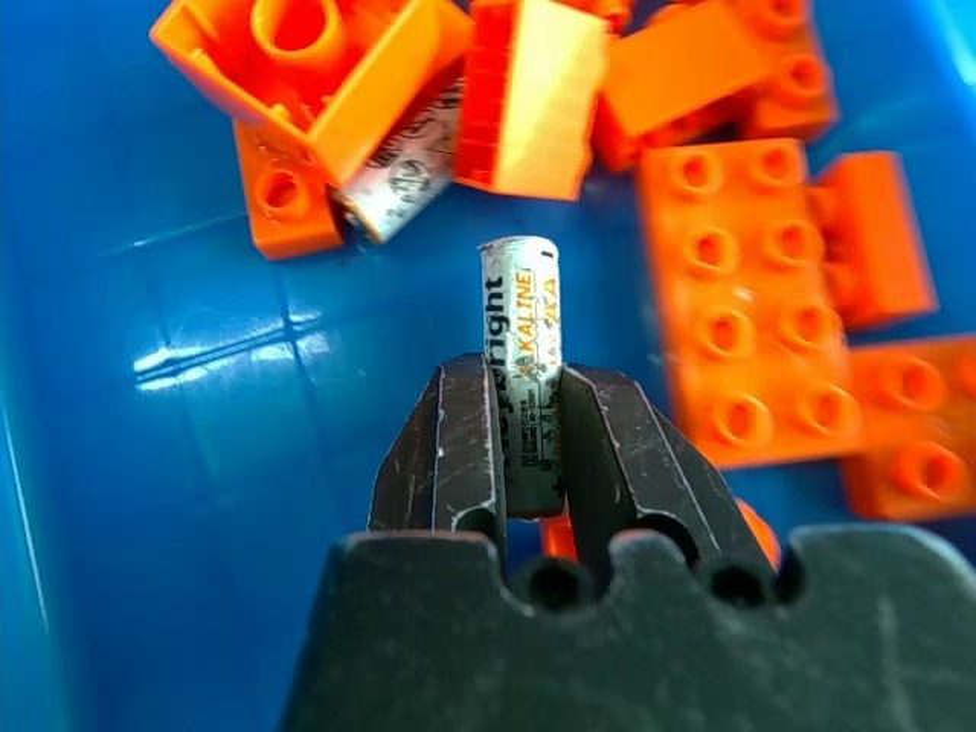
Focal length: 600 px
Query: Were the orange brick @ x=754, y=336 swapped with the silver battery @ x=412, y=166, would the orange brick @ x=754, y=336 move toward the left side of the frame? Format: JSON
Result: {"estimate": "yes"}
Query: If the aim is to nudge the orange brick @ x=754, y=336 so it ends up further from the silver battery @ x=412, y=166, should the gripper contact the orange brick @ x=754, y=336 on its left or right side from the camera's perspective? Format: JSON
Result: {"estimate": "left"}
